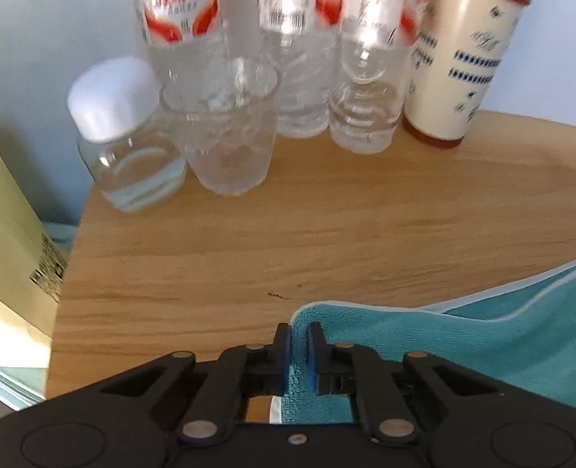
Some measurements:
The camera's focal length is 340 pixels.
Query: Please tell me the depth of the bottles at (299, 43) as seen from the camera.
1: 72.7 cm
2: 132.4 cm
3: 21.9 cm
4: 39.9 cm
Result: 3
Query: From this vantage point, how far off is the point at (45, 420)?
1: 2.4 cm
2: 4.9 cm
Result: 2
Query: How far away from the viewer does the counter at (344, 219) sit?
1: 24.2 cm
2: 12.2 cm
3: 17.2 cm
Result: 1
